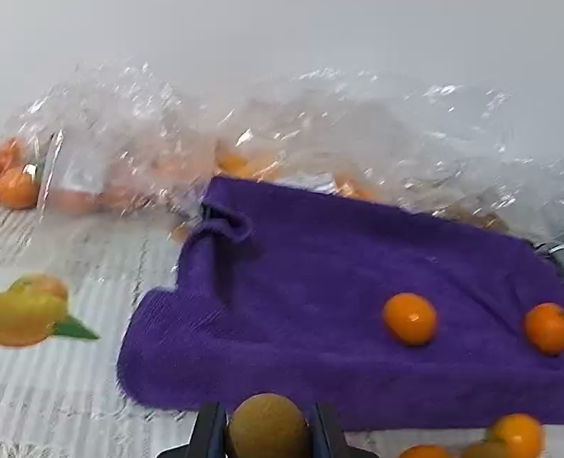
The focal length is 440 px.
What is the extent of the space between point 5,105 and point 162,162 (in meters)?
0.234

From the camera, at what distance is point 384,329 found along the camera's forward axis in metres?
0.277

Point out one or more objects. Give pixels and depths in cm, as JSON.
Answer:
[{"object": "brownish-green fruit", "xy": [268, 437], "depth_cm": 10.0}]

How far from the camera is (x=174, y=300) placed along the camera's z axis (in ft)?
0.650

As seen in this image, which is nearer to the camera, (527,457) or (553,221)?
(527,457)

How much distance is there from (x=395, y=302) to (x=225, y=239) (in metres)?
0.117

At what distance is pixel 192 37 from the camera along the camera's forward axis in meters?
0.405

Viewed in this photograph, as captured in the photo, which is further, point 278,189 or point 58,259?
point 278,189

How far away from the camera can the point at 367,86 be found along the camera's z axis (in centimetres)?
42.5

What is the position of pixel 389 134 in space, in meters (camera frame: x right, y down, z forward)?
(0.109, -0.100, 0.437)

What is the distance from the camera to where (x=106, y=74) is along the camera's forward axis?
34.4 centimetres

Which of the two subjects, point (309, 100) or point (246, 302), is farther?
point (309, 100)

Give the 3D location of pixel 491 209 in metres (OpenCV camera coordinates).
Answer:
(0.209, -0.026, 0.405)

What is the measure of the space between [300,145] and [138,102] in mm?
149

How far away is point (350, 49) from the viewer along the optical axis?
1.413ft

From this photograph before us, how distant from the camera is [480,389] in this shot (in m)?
0.210

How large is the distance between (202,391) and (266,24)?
0.361 meters

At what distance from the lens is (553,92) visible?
0.482 metres
